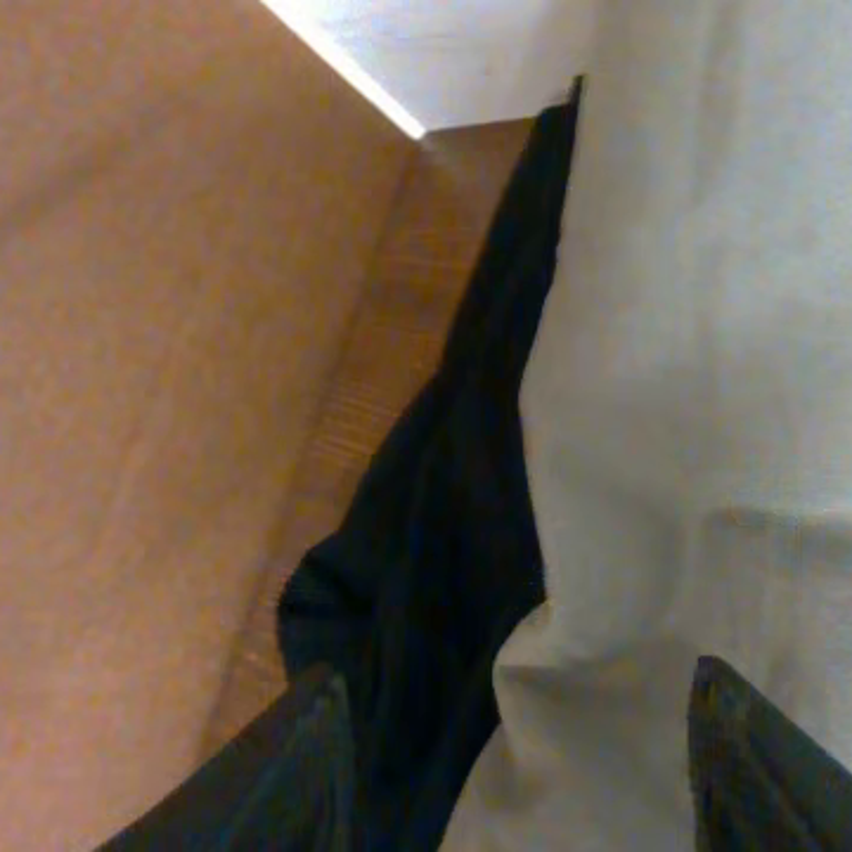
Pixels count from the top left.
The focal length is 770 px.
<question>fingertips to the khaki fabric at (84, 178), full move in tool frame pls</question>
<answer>Left 14.6 cm, then up 3.5 cm, then forward 19.2 cm.</answer>
